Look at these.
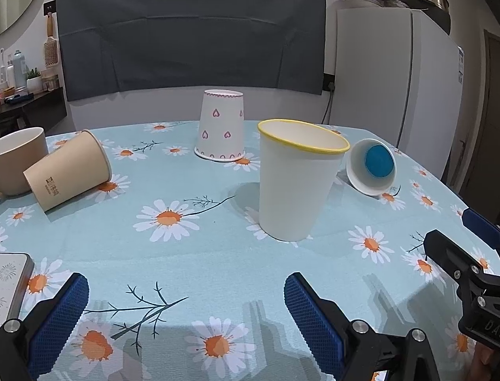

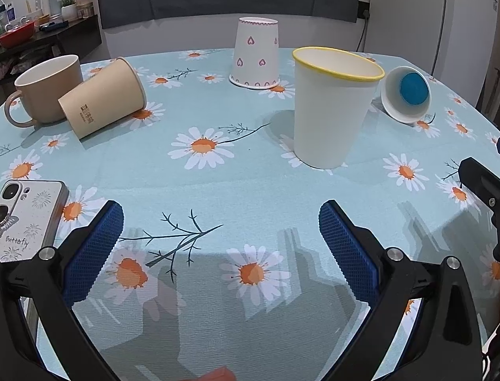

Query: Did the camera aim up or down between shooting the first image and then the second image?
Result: down
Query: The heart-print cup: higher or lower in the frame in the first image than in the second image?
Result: lower
